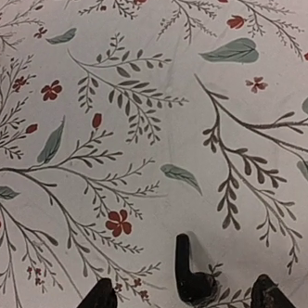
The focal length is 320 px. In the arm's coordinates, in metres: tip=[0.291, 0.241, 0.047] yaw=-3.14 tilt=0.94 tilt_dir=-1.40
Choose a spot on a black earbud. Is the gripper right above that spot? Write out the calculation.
Black earbud: pixel (193, 277)
Where the gripper would land: (200, 288)
Gap right in the image ~ -0.003 m
Gap up in the image ~ 0.005 m
Image right, in the arm's axes = (cos(yaw), sin(yaw)) = (cos(-3.14), sin(-3.14)) = (-1.000, -0.002)
Image up, in the arm's axes = (-sin(yaw), cos(yaw)) = (0.002, -1.000)
Move = gap right * image right + gap up * image up = -0.003 * (-1.000, -0.002) + 0.005 * (0.002, -1.000) = (0.003, -0.005) m
New position = tip + move = (0.291, 0.241) + (0.003, -0.005) = (0.294, 0.236) m
Length of the move = sqrt(0.003**2 + (-0.005)**2) = 0.006 m
Lined up (within 0.02 m)? 0.006 < 0.02, so yes
